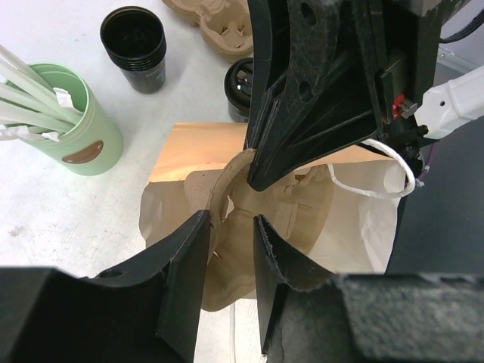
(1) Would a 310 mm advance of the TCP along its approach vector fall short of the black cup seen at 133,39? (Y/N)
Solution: Y.
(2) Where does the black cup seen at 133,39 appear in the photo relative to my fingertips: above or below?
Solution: Above.
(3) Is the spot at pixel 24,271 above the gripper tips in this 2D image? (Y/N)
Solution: N.
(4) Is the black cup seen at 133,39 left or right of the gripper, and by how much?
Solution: Left by 173 mm.
